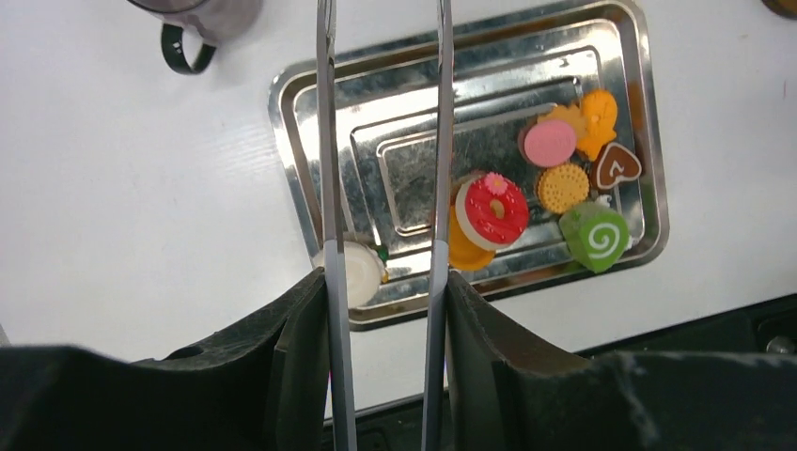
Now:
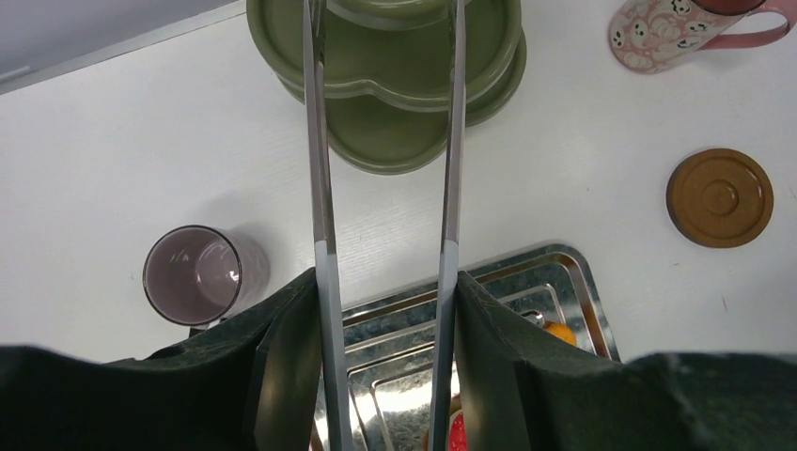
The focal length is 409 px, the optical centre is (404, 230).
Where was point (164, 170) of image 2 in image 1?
out of view
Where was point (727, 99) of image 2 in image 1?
out of view
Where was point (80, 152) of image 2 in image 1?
out of view
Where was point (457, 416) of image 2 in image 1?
[475, 179]
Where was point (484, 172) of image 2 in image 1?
out of view
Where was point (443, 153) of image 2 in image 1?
out of view
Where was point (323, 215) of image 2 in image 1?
moved
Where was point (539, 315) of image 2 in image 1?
[578, 81]
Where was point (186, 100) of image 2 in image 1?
out of view
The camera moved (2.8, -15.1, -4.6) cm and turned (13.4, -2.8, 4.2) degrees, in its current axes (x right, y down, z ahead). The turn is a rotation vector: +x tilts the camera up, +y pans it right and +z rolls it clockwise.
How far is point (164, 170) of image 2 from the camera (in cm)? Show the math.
Match in image 1: out of view, so can't triangulate
Depth by eye ~ 45.2 cm
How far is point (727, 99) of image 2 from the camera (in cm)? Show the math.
Match in image 1: out of view, so can't triangulate
Depth by eye ~ 45.4 cm
